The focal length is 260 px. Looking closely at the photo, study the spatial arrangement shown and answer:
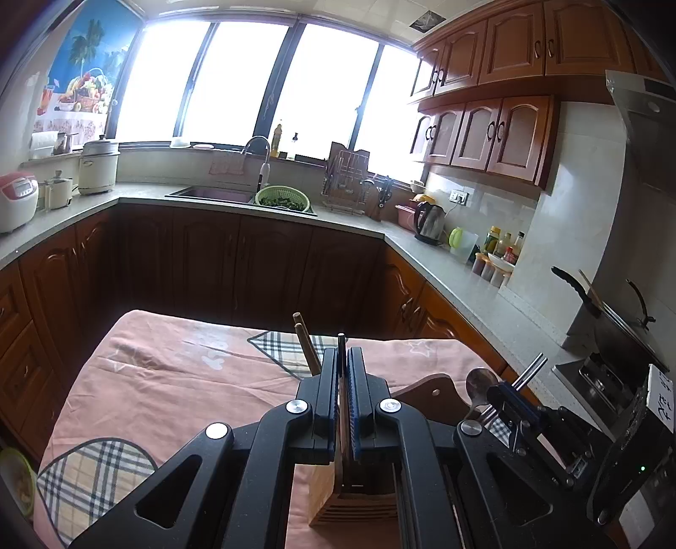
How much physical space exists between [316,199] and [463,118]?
108.1cm

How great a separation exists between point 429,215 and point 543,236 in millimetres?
699

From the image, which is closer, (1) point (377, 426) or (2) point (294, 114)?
(1) point (377, 426)

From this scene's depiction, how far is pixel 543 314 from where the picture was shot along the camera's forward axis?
30.99 inches

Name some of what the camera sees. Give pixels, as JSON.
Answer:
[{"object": "dark chopstick", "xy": [341, 342]}, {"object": "wooden holder", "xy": [353, 498]}]

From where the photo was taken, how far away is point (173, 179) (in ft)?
4.732

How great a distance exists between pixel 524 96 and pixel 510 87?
82 mm

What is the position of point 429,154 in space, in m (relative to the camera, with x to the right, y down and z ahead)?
(0.625, -0.871, 1.574)

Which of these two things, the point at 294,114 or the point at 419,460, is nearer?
the point at 419,460

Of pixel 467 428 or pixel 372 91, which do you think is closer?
pixel 467 428

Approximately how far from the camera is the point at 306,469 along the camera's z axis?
220mm

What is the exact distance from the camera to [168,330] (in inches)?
13.89

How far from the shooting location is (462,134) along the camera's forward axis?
1.285 m

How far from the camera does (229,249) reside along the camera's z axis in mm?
1141

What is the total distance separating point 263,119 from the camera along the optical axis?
4.800ft

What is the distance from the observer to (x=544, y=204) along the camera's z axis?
0.838m

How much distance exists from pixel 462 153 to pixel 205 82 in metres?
1.803

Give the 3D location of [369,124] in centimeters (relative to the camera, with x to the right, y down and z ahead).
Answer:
(21.3, -105.8, 153.5)
